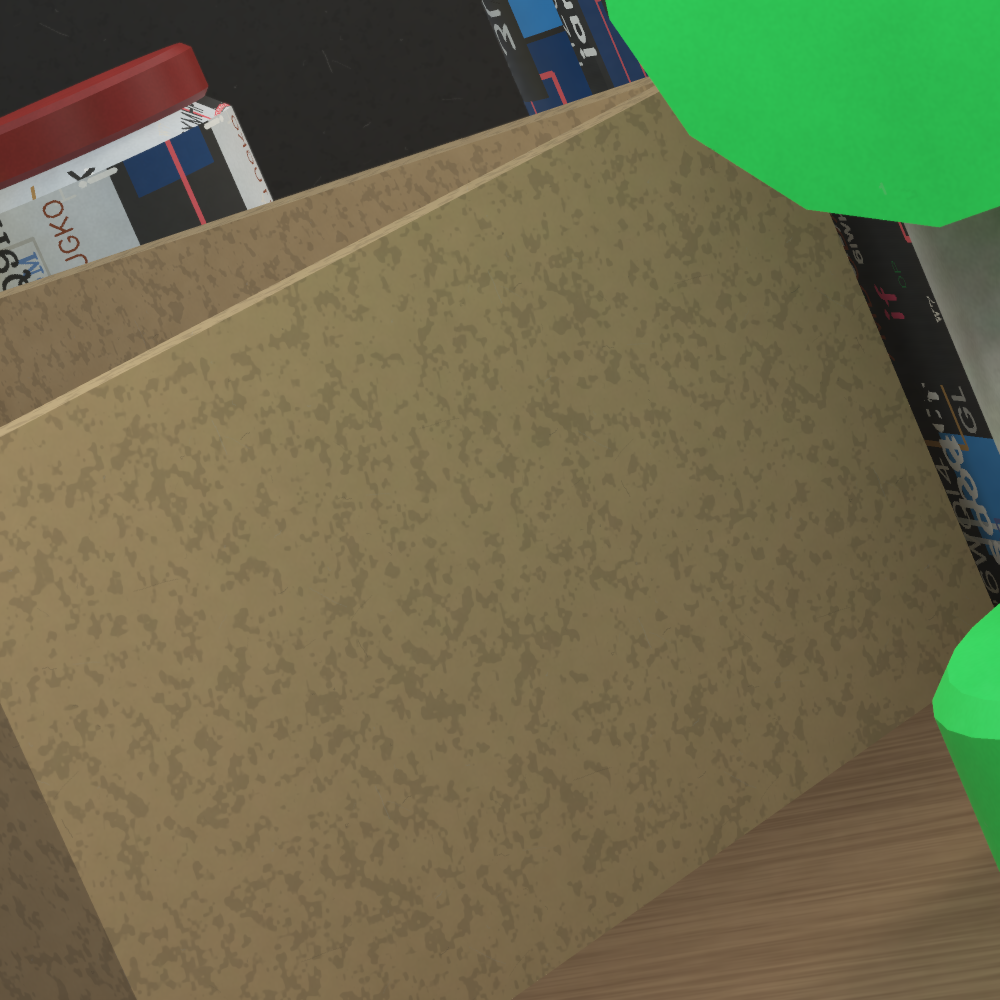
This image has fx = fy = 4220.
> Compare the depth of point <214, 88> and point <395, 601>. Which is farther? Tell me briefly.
That would be point <214, 88>.
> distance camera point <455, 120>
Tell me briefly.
Looks like 3.661 m.
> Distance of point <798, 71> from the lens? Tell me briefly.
Maybe 0.571 m.
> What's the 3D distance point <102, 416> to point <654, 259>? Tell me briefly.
Around 0.120 m, point to point.
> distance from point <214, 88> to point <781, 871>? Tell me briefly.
2.995 m or so.
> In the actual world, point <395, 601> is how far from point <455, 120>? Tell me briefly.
Just about 2.999 m.
